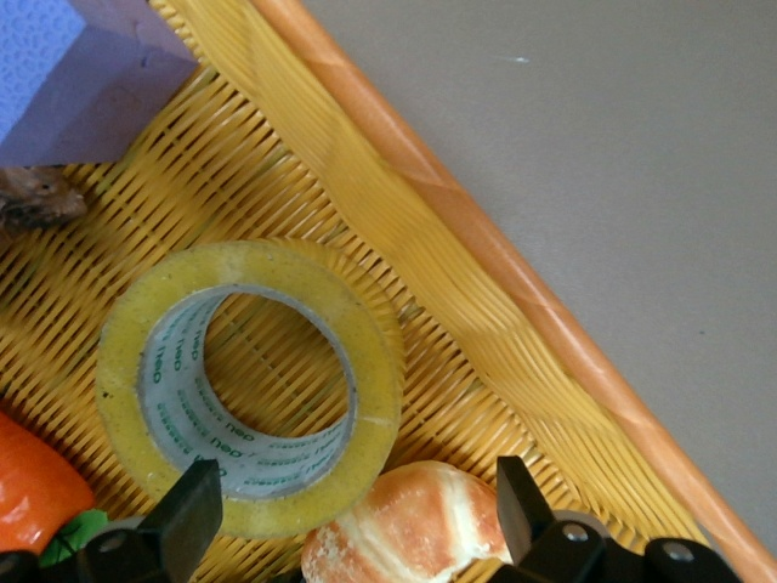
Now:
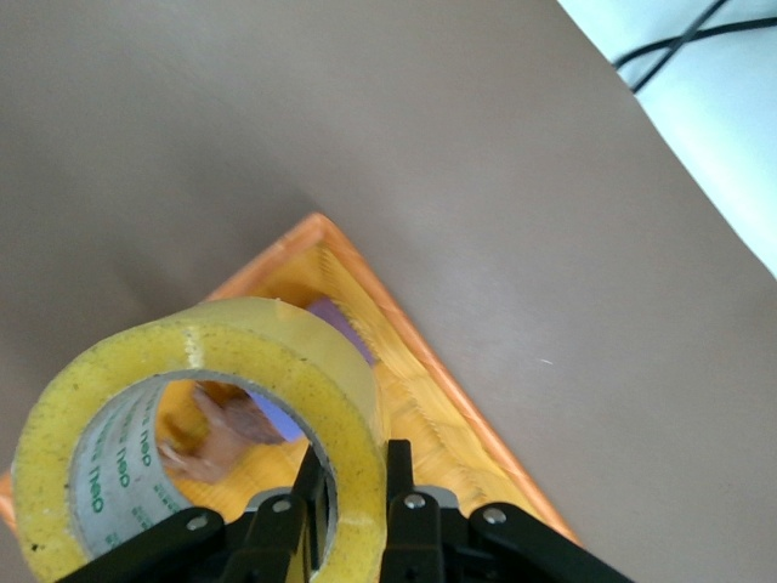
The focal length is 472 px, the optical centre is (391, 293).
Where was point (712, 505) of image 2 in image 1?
out of view
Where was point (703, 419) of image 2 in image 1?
out of view
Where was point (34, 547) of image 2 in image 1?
moved
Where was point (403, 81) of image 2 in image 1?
out of view
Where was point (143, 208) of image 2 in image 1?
out of view
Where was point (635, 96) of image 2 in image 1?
out of view
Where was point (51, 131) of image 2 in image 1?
out of view
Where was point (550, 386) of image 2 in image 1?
[529, 103]
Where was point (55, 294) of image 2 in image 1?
out of view
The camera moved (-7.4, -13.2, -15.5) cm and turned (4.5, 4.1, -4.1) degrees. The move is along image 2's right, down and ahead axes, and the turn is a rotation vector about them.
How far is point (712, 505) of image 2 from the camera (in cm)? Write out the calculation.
Match in image 1: out of view, so can't triangulate
Depth ≈ 36.8 cm
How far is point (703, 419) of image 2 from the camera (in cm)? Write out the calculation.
Match in image 1: out of view, so can't triangulate
Depth ≈ 36.5 cm
